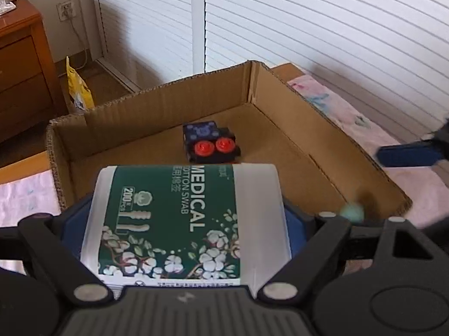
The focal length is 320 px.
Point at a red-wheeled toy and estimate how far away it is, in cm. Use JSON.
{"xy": [207, 142], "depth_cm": 32.0}
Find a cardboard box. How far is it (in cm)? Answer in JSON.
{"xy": [324, 172], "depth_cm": 31.4}
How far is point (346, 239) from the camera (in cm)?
8.4
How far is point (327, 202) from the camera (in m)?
0.287
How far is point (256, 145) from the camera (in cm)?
35.3
